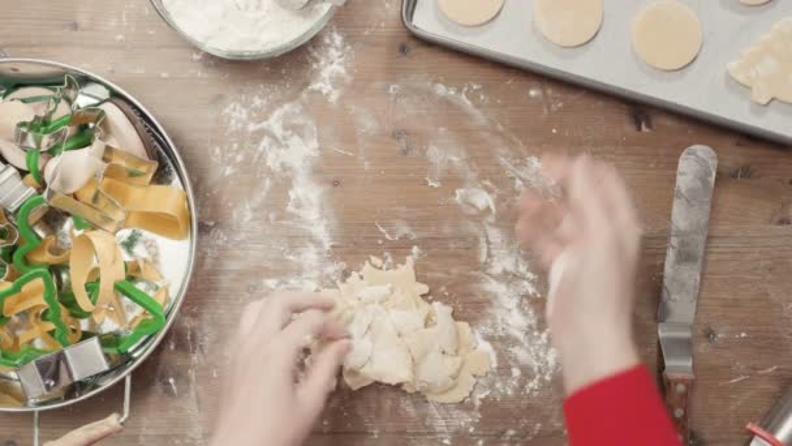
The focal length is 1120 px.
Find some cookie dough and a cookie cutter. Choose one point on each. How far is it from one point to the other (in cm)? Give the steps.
Cookie dough: pixel (405, 335), depth ~ 96.3 cm
Cookie cutter: pixel (60, 127), depth ~ 93.8 cm
Difference in the image plane ~ 33.9 cm
Depth difference = 96.3 - 93.8 = 2.5 cm
Total distance = sqrt(difference in the image plane**2 + depth difference**2) = sqrt(33.9**2 + 2.5**2) = 34.0 cm
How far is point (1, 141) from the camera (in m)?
0.951
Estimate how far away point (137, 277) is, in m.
0.974
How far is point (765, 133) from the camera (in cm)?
96.5
